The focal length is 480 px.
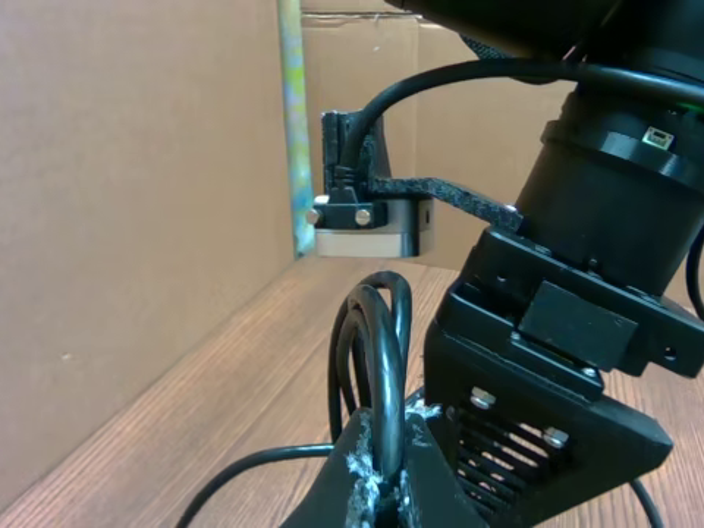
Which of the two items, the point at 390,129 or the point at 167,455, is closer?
the point at 167,455

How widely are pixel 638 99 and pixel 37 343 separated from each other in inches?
22.29

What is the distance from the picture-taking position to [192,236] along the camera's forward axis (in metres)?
0.685

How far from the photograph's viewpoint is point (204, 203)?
695 mm

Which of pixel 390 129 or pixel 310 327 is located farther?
pixel 390 129

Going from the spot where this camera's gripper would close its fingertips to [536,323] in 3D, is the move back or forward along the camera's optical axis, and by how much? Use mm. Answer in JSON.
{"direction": "forward", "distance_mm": 26}

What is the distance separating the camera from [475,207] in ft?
0.509

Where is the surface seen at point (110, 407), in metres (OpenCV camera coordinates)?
(-0.290, 0.173, 0.604)

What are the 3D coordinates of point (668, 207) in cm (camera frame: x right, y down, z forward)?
(8.8, -1.6, 12.5)

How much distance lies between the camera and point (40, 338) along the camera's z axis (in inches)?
20.08

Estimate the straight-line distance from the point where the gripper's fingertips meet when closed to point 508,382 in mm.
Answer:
43

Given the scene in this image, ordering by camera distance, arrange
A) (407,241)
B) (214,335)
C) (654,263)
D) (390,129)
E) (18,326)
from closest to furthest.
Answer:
(654,263) < (407,241) < (18,326) < (214,335) < (390,129)

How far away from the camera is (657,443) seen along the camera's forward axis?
11.0 cm

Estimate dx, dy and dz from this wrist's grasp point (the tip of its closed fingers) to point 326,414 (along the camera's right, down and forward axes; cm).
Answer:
(-3.8, 15.0, 49.2)

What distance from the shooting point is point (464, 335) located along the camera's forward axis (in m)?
0.127

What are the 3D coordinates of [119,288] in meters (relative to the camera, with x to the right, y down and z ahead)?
(-0.272, 0.028, 0.587)

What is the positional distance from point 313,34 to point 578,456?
84.4 centimetres

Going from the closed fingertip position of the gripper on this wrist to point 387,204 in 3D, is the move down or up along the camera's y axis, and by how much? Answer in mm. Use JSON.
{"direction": "up", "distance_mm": 54}

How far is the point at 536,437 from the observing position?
0.419 feet

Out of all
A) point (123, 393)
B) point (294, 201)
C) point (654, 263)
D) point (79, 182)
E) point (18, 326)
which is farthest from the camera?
point (294, 201)

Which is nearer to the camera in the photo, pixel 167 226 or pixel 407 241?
pixel 407 241

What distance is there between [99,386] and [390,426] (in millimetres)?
599

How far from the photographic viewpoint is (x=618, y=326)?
114 mm

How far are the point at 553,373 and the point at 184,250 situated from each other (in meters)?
0.624

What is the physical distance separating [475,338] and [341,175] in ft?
0.233

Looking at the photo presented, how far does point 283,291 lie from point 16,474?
44.3 cm

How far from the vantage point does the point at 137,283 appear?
24.06 inches
